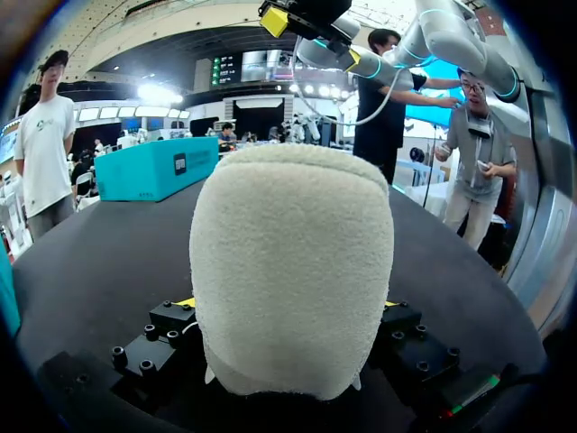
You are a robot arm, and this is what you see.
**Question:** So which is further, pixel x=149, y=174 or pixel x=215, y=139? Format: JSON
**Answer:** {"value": "pixel x=215, y=139"}

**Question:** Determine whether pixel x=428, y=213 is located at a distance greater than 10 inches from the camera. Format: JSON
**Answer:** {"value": true}

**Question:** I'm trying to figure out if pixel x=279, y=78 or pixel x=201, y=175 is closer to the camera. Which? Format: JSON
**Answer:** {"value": "pixel x=201, y=175"}

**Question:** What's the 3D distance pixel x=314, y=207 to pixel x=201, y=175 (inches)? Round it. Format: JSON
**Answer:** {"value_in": 24}

